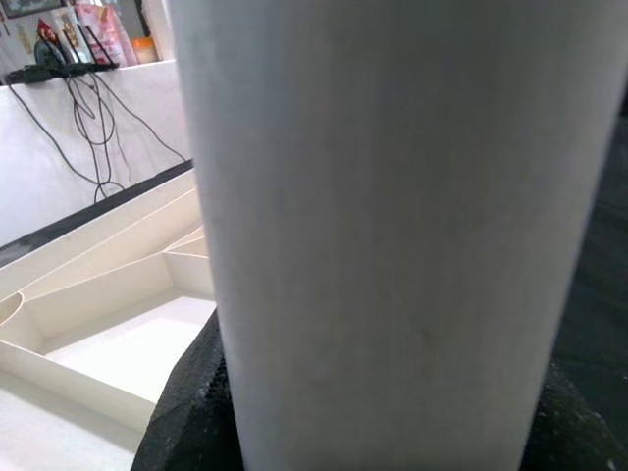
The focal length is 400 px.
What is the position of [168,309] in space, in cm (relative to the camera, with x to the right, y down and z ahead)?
(-12.3, 6.5, 33.3)

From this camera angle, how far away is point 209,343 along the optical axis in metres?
0.07

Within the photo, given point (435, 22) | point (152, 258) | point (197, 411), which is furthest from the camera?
point (152, 258)

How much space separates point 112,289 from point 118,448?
165 millimetres

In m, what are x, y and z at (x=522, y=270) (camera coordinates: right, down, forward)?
(0.024, 0.005, 0.047)

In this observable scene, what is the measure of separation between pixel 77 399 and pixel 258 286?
0.829 ft

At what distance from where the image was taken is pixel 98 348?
0.29 m

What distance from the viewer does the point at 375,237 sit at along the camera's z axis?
4.5 cm

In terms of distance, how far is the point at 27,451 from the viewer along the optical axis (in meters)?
0.20

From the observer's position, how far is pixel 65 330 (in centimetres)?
31.8

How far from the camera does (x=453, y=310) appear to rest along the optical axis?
48 millimetres

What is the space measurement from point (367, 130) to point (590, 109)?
0.076 feet

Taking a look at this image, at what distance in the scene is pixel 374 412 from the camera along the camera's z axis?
5.5 cm

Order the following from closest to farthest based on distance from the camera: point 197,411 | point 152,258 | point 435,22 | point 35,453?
point 435,22
point 197,411
point 35,453
point 152,258

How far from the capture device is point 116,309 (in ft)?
1.11

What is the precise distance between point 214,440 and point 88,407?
222 millimetres

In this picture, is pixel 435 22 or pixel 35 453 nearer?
pixel 435 22

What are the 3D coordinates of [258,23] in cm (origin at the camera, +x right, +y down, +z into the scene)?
(-0.6, -2.1, 3.9)

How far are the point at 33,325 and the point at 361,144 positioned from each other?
1.164 ft

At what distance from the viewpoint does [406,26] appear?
0.04m

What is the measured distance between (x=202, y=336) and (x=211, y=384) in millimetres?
14

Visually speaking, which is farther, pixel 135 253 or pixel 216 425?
pixel 135 253

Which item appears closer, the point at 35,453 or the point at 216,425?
the point at 216,425
